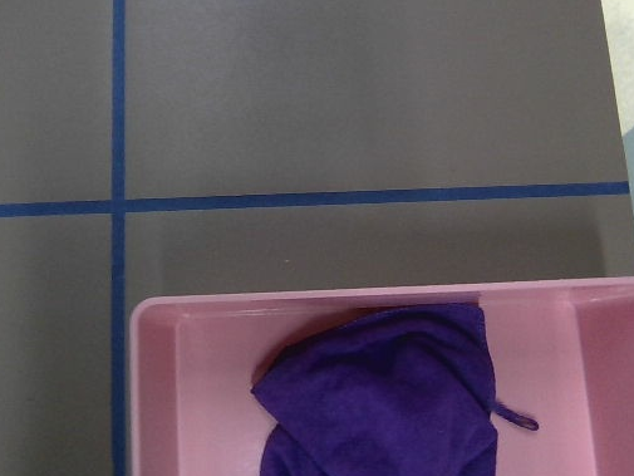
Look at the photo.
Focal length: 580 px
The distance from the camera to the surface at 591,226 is 47.9 cm.
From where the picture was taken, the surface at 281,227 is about 46.2 cm away.
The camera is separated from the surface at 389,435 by 38.7 cm.
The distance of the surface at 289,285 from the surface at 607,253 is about 25.5 cm.
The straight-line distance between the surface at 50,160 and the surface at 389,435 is 33.0 cm.
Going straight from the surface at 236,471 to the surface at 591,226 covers 33.6 cm.
